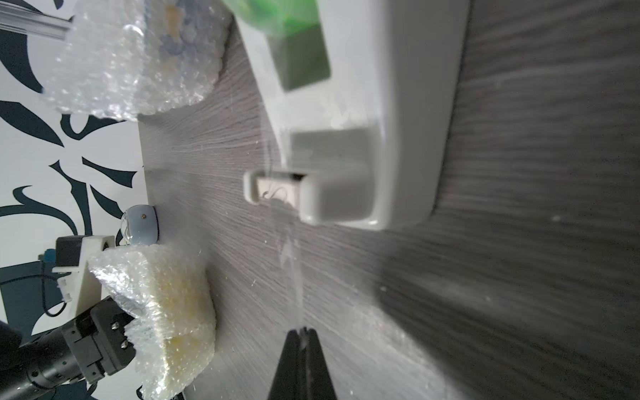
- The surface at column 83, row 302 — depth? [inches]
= 9.9
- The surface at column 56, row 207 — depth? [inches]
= 20.5
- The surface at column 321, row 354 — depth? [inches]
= 3.1
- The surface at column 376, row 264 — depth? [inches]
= 3.9
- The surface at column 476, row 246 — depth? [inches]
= 2.8
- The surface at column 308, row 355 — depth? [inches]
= 3.0
